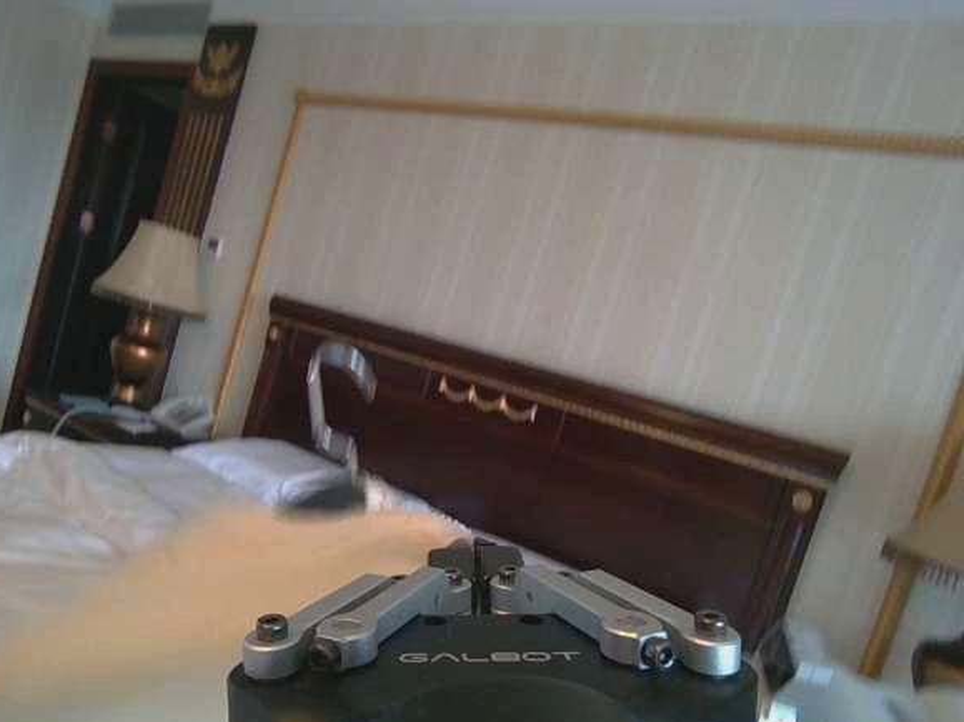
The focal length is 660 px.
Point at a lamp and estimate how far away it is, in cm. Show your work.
Location: (152, 278)
Endpoints: (111, 361), (187, 233)
Apparent size = sqrt((187 - 111)^2 + (361 - 233)^2) = 149 px
True size: about 59.5 cm
Distance from the camera = focal length * true size / apparent size = 660 * 59.5 / 149 = 263.6 cm
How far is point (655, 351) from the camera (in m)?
1.883
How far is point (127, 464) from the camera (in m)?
1.663
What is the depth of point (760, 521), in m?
1.659
